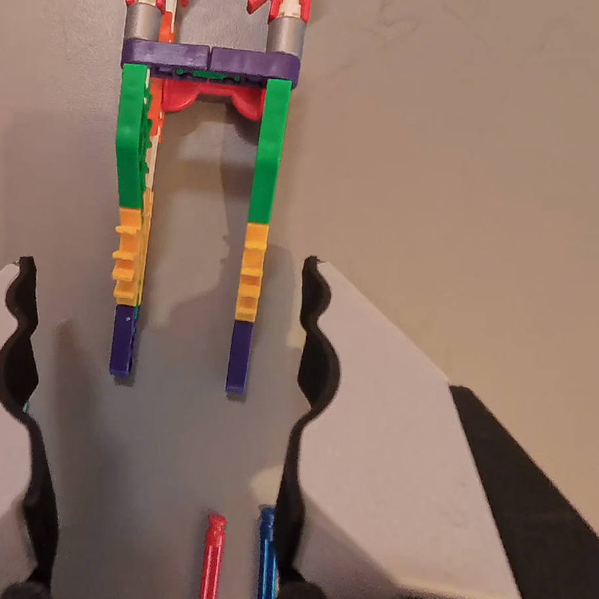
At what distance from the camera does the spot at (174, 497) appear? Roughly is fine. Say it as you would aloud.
Seventeen centimetres

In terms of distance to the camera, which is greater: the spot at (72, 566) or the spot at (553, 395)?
The spot at (553, 395)

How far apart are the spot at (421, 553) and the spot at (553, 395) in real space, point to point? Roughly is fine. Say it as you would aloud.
Fourteen centimetres

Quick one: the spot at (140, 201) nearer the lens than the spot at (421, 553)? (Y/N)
N

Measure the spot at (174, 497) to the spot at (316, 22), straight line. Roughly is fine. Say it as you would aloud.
Sixteen centimetres

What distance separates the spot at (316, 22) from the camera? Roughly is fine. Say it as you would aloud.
Eighteen centimetres

